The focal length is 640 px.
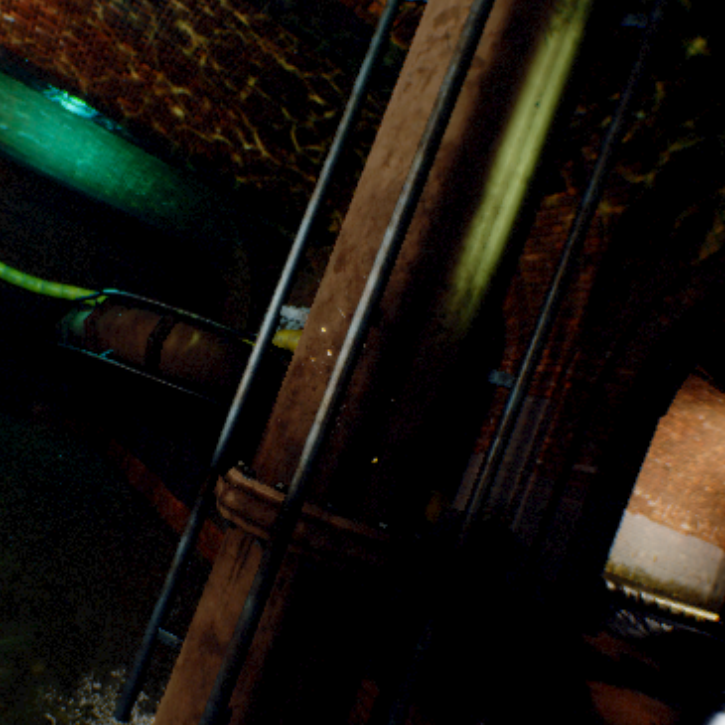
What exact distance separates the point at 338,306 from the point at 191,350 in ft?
20.4

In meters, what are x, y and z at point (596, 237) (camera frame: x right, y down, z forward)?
(2.39, -1.26, 7.20)

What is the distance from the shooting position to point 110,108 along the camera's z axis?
9.41 meters

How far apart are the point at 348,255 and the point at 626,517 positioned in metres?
15.0

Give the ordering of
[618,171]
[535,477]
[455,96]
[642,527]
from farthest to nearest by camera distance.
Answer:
1. [642,527]
2. [535,477]
3. [618,171]
4. [455,96]

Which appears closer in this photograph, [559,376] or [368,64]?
[368,64]

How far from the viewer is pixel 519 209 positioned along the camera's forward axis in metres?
3.63

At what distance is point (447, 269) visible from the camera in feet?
11.2

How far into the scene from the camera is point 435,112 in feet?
10.5

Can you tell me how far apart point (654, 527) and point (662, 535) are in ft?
1.43

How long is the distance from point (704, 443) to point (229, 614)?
1566 centimetres

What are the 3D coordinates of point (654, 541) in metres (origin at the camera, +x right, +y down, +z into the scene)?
(7.31, 4.66, 16.95)

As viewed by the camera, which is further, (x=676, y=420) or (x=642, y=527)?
(x=642, y=527)

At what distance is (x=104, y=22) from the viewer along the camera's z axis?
309 inches

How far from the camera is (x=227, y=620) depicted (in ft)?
10.3

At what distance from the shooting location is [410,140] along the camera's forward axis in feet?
11.7

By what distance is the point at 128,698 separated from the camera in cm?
357

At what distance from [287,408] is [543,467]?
459 centimetres

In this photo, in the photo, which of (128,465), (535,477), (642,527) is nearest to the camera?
(535,477)

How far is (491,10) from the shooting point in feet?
11.8

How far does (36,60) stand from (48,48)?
0.40 m

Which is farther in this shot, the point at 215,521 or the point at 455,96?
the point at 215,521

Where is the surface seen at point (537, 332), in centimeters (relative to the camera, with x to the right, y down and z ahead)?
(92, -14, 365)
